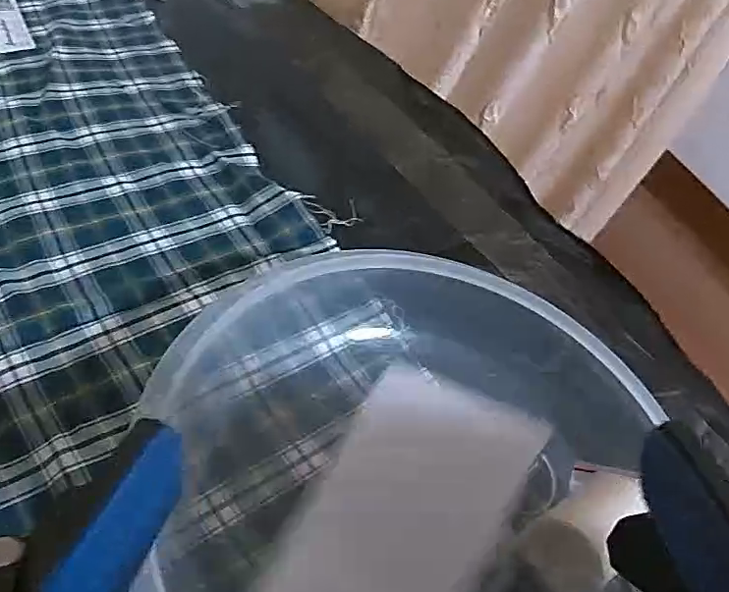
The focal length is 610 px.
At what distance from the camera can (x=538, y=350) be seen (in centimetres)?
26.8

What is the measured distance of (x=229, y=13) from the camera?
0.41 meters

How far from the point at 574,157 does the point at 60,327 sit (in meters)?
1.32

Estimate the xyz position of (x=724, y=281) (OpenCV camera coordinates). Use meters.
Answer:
(1.487, -0.042, 2.180)

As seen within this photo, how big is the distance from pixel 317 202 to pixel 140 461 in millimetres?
220

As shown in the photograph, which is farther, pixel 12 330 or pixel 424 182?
pixel 424 182

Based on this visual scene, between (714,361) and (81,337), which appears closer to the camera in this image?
(81,337)

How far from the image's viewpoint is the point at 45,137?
258mm

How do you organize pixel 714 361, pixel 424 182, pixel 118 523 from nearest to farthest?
pixel 118 523 < pixel 424 182 < pixel 714 361

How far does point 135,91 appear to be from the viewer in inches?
12.12

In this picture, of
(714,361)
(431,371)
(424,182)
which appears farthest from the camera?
(714,361)

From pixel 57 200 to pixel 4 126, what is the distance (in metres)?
0.06

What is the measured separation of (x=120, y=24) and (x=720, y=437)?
0.46 metres

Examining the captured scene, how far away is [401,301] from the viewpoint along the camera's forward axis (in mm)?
263

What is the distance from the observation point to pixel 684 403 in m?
0.31

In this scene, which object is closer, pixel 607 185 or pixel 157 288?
pixel 157 288

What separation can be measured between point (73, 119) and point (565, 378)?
0.27 meters

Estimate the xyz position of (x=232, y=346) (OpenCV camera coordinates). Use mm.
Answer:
(-44, 17, 197)

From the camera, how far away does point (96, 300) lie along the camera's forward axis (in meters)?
0.22

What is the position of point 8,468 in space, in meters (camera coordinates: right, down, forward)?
(-0.114, 0.057, 0.163)

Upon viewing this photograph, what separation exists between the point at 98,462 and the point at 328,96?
281 millimetres

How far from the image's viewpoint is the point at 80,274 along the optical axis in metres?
0.22

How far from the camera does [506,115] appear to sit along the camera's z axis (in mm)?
837
